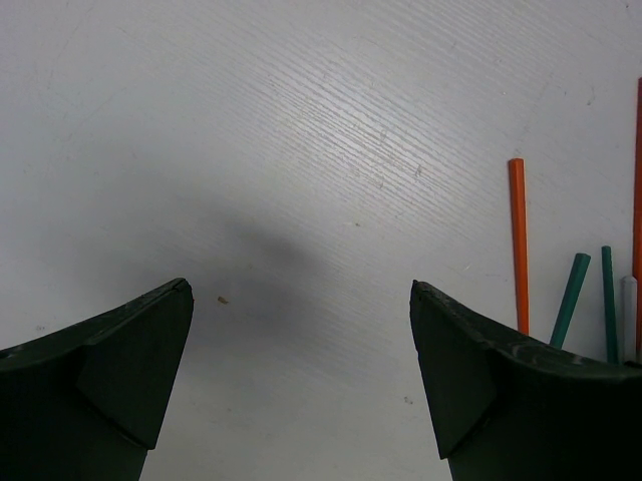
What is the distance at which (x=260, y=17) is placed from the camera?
23.2cm

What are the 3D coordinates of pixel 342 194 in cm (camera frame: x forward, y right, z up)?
(25.2, 1.9, 3.2)

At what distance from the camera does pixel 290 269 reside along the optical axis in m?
0.26

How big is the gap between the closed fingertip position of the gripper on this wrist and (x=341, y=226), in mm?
113

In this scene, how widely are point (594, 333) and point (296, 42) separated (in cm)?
28.5

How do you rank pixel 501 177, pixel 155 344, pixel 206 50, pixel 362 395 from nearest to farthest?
pixel 155 344
pixel 206 50
pixel 501 177
pixel 362 395

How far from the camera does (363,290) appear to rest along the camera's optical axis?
0.26 m

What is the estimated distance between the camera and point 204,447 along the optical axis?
10.91 inches

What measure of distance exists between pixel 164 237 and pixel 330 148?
0.393 feet

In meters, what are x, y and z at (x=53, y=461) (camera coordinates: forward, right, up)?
(0.075, -0.050, -0.042)

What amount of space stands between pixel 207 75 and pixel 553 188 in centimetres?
23.4

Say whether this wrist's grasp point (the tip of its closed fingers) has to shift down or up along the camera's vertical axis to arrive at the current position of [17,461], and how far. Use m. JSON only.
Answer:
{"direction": "down", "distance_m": 0.021}

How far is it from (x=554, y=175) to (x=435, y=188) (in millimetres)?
81

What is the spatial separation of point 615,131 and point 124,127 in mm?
314

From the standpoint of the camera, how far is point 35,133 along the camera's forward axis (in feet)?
0.77

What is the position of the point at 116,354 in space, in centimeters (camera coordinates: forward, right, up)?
(9.4, -4.7, -2.6)

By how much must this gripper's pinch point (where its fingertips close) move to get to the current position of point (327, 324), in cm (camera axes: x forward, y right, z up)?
(11.7, 1.5, -3.7)

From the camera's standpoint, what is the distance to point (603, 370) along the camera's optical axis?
0.07 meters

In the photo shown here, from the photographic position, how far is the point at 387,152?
0.819 ft

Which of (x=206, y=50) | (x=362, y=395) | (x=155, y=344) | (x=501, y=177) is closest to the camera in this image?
(x=155, y=344)

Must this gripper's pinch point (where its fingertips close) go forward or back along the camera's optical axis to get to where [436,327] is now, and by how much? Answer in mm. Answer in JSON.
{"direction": "back", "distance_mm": 34}

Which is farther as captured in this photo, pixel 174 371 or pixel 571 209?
pixel 571 209

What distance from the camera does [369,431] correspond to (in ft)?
0.93

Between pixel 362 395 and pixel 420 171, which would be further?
pixel 362 395

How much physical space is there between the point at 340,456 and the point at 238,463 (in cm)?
7.4

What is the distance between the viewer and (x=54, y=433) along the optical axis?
7.3cm
